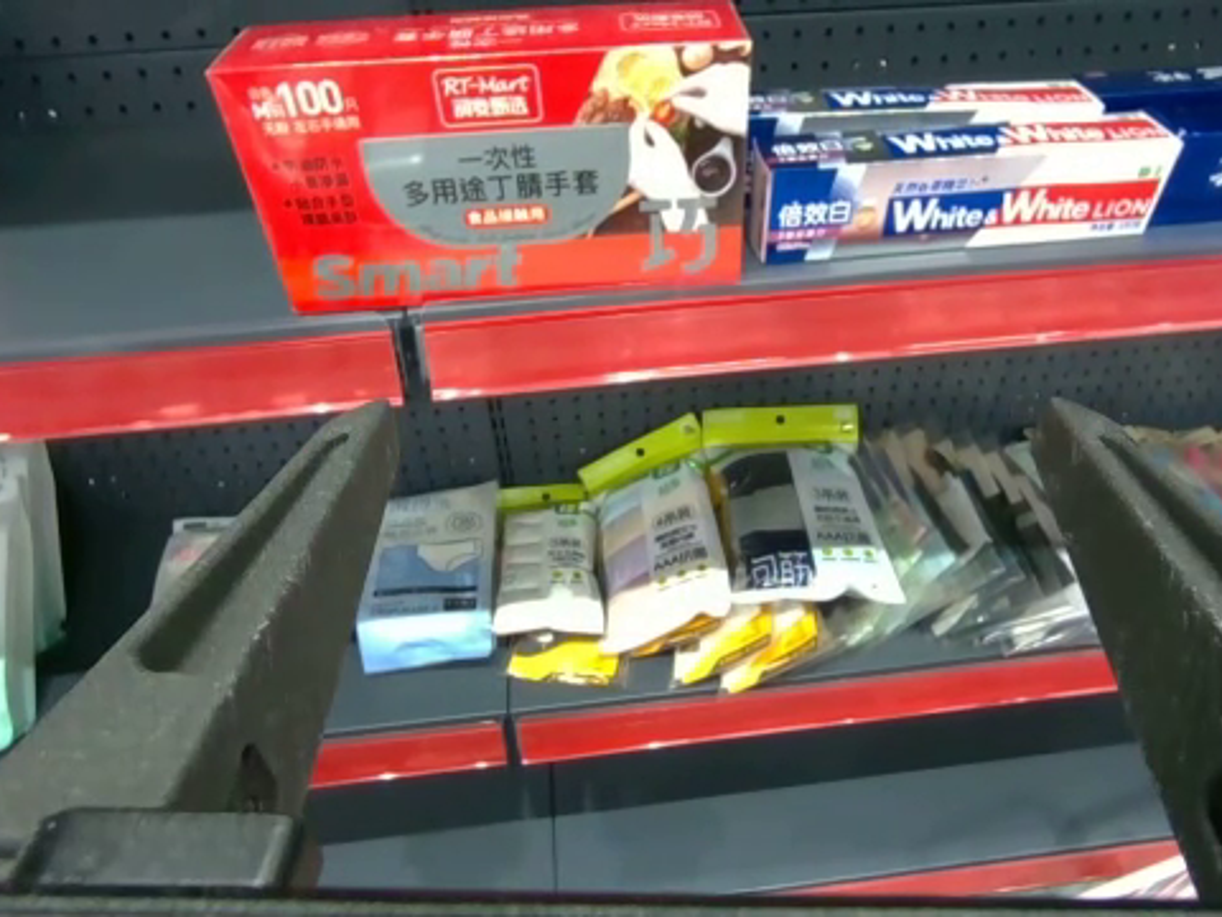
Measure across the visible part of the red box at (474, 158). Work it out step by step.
Actual size ≈ 22.6 cm
Endpoints: (243, 173), (741, 141)
Size in pixels = √((741 - 243)² + (173 - 141)²) = 499 px
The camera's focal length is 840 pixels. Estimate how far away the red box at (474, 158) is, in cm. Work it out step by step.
Depth = focal length × actual size / size in pixels = 840 × 22.6 / 499 = 38.0 cm
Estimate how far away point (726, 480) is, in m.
0.77
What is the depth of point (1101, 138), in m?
0.43
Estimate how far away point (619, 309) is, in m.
0.42
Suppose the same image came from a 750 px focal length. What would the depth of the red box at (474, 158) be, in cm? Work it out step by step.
Depth = focal length × actual size / size in pixels = 750 × 22.6 / 499 = 34.0 cm
